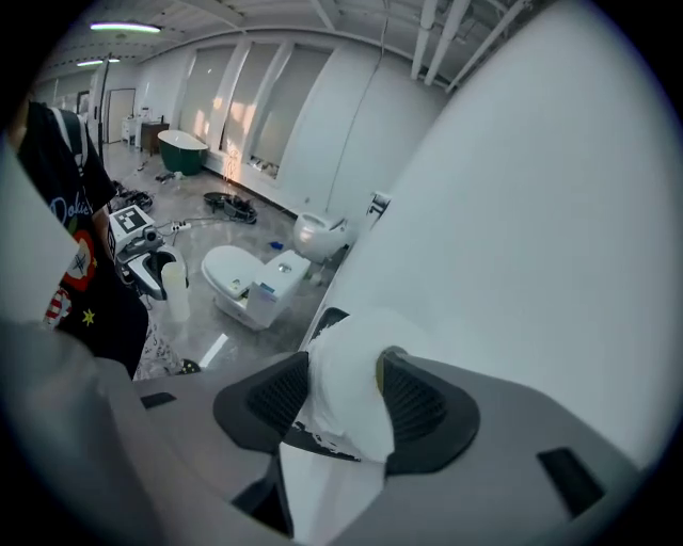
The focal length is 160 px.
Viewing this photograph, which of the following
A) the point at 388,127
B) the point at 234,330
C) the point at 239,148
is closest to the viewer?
the point at 234,330

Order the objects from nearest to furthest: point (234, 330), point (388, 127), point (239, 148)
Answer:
point (234, 330) < point (388, 127) < point (239, 148)

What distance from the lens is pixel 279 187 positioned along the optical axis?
2.255 metres

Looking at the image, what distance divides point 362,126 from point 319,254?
67.34 inches

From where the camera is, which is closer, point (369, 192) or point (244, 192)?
point (369, 192)

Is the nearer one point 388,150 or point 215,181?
point 388,150

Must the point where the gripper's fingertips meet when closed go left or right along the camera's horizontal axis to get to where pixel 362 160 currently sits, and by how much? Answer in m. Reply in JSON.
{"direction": "right", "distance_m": 0.257}

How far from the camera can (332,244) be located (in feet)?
5.376

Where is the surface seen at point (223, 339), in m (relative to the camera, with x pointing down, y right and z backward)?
(0.459, -0.812, -0.904)

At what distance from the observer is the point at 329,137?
175.8 centimetres

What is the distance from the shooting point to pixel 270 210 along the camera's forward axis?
7.444ft

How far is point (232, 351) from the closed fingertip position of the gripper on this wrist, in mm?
1160

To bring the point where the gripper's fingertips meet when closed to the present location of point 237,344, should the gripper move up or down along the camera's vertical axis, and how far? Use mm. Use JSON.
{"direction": "down", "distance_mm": 442}

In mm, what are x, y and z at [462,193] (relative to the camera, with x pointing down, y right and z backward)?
(-132, 200, -217)

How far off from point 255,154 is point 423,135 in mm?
2479

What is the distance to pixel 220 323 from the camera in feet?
3.169

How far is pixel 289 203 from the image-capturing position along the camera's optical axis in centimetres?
234.6

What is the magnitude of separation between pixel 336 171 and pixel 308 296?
5.515 feet

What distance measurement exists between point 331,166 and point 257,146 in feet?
4.443

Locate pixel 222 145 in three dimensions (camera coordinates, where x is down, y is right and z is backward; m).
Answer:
(-2.291, -2.168, -2.041)

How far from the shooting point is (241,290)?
82.5 cm

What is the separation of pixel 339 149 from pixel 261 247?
1595 millimetres

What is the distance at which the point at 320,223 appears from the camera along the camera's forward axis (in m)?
1.602

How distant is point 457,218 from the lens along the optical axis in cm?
20.8

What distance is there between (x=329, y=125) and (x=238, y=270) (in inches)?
83.78

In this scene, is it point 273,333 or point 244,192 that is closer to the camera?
point 273,333

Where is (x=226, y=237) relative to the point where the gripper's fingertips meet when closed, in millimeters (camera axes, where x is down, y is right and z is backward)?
(-445, -1286, -1443)
